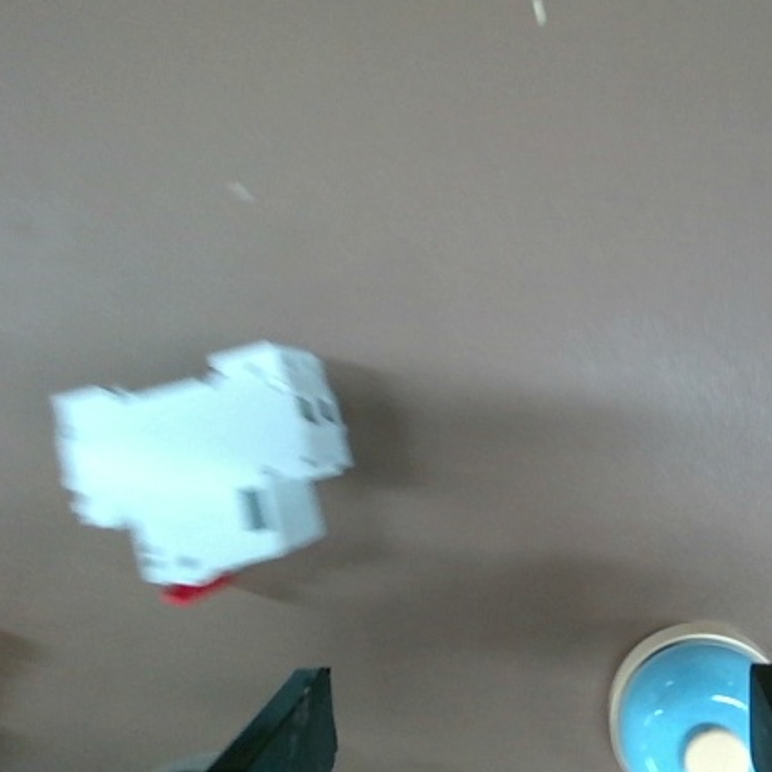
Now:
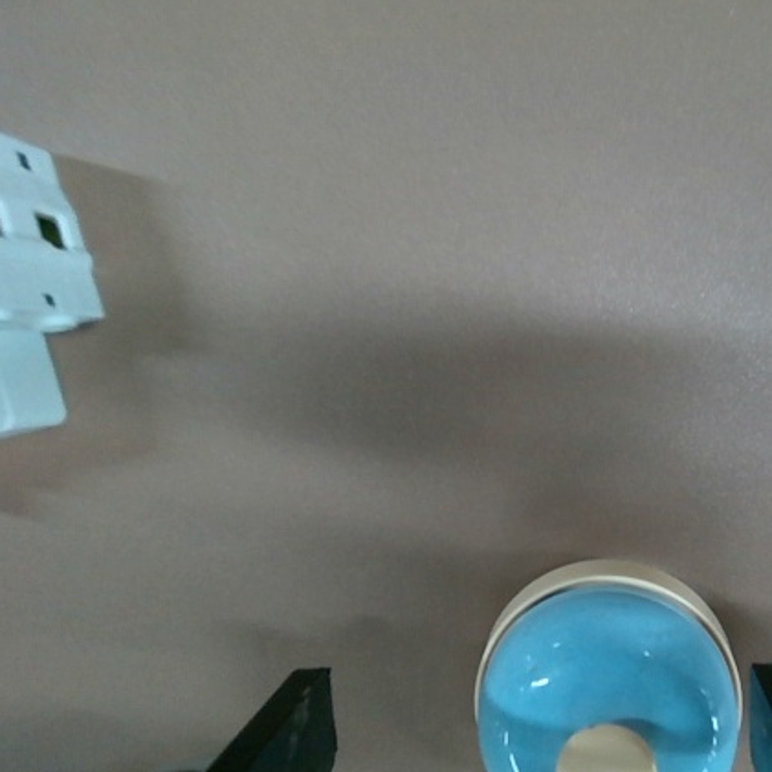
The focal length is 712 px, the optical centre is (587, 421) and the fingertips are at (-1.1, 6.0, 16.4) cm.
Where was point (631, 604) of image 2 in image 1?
[716, 652]
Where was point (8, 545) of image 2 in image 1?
[277, 624]
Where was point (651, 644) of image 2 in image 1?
[733, 678]
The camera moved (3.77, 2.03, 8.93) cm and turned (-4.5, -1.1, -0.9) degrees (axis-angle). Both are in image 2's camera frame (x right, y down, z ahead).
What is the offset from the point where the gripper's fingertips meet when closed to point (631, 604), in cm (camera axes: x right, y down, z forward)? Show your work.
Same point in image 1: (716, 652)
Lens distortion: small
Corrected for the turn = (716, 652) rotated by (4.5, 1.1, 0.9) degrees = (724, 594)
Shift in x = 724 - 631 = 93 px
Pixels from centre = 724 - 587 = 137 px
Depth = (focal length · move right - pixels from centre · move ahead) / shift = (712 · 3.77 - 137 · 8.93) / 93 = (2684.24 - 1223.41) / 93 = 1460.83 / 93 = 15.7 cm
Right of the camera = (x - centre x) · depth / focal length = (631 - 587) · 15.7 / 712 = 1.0 cm
Down from the camera = (y - centre y) · depth / focal length = (604 - 421) · 15.7 / 712 = 4.0 cm
Offset = (right, down, depth) - fingertips = (1.0, 4.0, 15.7) - (-1.1, 6.0, 16.4) = (2.1, -2.0, -0.7) cm
Between the fingers? no
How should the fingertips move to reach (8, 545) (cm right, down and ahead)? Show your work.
Same point in image 1: (277, 624)
Lens distortion: small
Corrected for the turn = (277, 624) rotated by (4.5, 1.1, 0.9) degrees = (296, 559)
Shift in x = 296 - 8 = 288 px
Pixels from centre = 296 - 587 = -291 px
Depth = (focal length · move right - pixels from centre · move ahead) / shift = (712 · 3.77 - (-291) · 8.93) / 288 = (2684.24 - (-2598.63)) / 288 = 5282.87 / 288 = 18.3 cm
Right of the camera ≈ -15.1 cm
Down from the camera ≈ 3.2 cm
Offset = (right, down, depth) - fingertips = (-15.1, 3.2, 18.3) - (-1.1, 6.0, 16.4) = (-14.0, -2.8, 1.9) cm
Between the fingers? no
